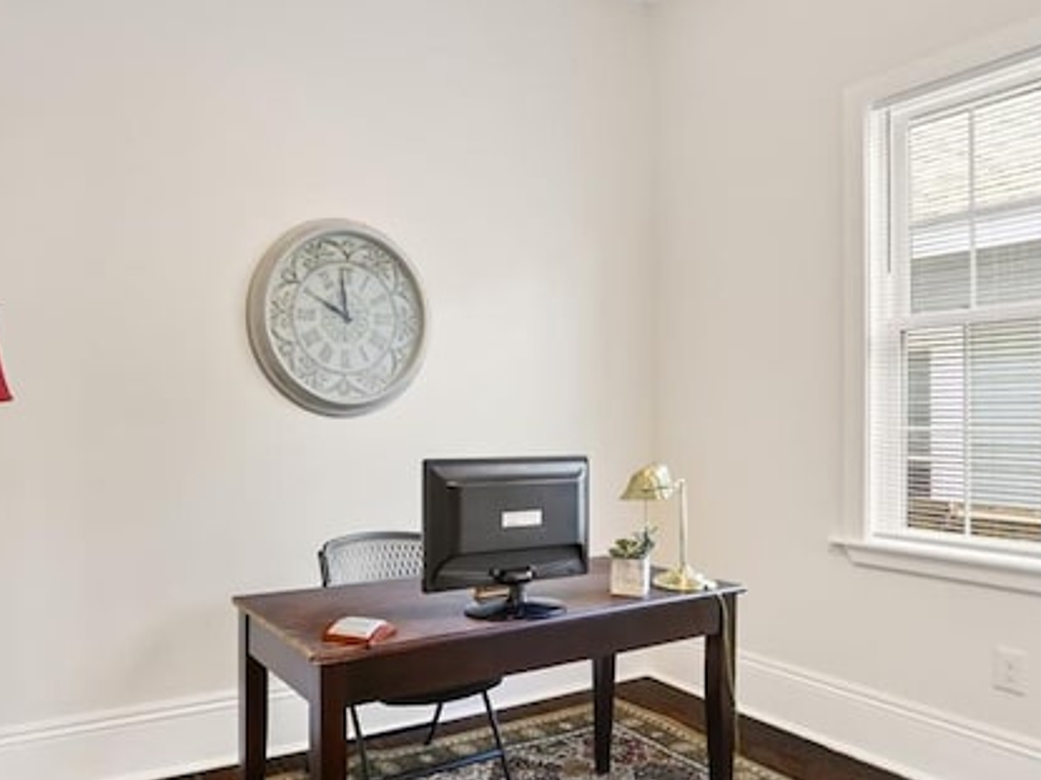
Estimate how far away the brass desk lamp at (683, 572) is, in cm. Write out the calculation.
Endpoints: (647, 464), (683, 593)
Actual size: about 37.6 cm
Size in pixels = sqrt((683 - 647)^2 + (593 - 464)^2) = 134 px
Focal length: about 840 px
Depth = focal length * actual size / size in pixels = 840 * 37.6 / 134 = 235.7 cm
